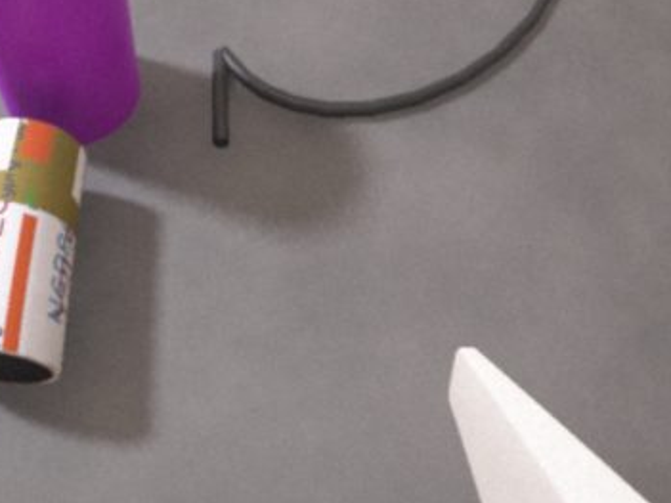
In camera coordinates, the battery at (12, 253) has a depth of 4.8 inches.
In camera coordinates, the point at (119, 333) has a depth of 5.9 inches.
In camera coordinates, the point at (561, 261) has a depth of 7.2 inches.
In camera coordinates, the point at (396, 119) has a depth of 7.7 inches.
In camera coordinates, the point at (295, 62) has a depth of 7.9 inches.
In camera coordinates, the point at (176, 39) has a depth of 7.8 inches.
